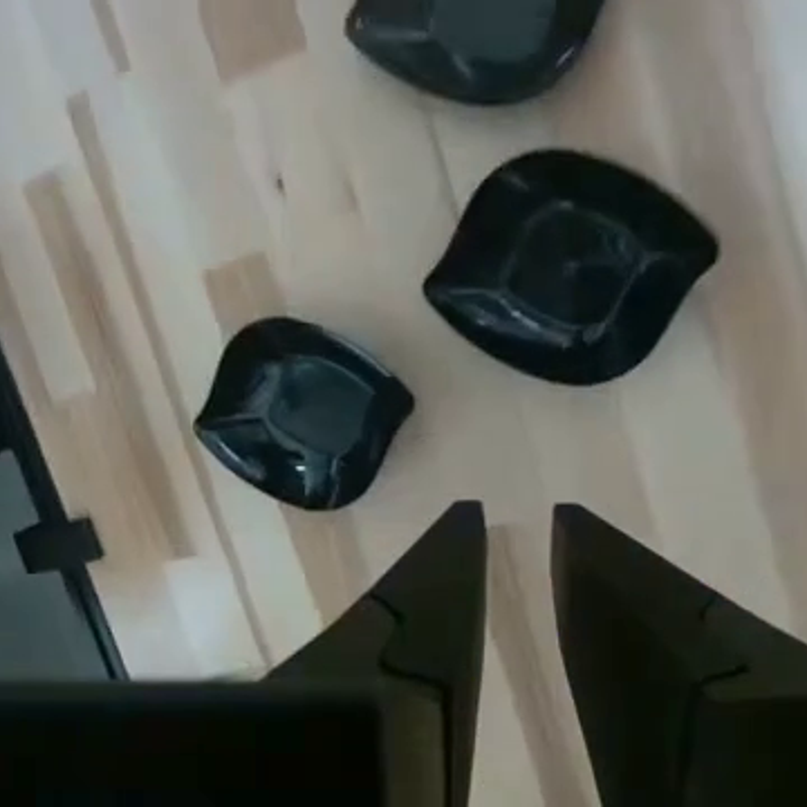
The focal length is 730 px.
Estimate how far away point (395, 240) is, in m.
0.33
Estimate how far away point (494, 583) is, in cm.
33.3
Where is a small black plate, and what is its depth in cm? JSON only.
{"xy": [574, 261], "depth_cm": 27.0}
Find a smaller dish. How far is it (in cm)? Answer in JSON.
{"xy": [480, 52], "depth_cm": 27.2}
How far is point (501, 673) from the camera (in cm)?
33.7
